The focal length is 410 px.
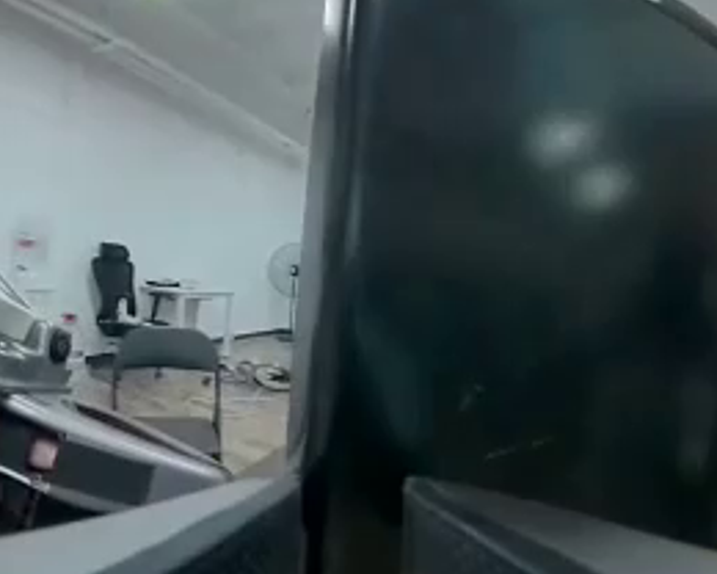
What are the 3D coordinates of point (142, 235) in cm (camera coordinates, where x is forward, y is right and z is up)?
(403.6, -225.0, 52.5)

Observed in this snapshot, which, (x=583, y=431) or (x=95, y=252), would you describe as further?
(x=95, y=252)

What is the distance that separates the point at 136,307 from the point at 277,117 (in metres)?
3.023

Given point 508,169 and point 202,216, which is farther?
point 202,216

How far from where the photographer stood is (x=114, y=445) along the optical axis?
5.74 inches

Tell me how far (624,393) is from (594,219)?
5.4 centimetres

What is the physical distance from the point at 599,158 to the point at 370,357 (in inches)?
3.45

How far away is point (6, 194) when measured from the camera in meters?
2.768

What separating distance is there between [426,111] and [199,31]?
480.2 cm

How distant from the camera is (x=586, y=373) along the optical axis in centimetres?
11.3

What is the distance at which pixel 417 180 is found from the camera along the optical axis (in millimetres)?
104

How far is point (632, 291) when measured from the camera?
0.114 meters

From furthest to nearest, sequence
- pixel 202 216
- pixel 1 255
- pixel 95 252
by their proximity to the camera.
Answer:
pixel 202 216 > pixel 95 252 > pixel 1 255

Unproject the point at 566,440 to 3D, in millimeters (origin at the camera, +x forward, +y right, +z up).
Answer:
(113, 62, -45)

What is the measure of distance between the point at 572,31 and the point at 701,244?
0.081m

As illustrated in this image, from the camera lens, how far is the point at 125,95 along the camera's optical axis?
3654 millimetres

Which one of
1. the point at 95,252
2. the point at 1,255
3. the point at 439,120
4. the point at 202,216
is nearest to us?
the point at 439,120

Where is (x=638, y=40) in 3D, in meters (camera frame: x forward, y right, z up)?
(0.109, 0.092, 0.080)

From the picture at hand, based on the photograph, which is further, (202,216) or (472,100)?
(202,216)

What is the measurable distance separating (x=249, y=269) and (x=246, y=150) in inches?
62.97

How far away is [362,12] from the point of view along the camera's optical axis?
10.1cm

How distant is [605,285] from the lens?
0.112 metres

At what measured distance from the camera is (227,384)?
3726 millimetres
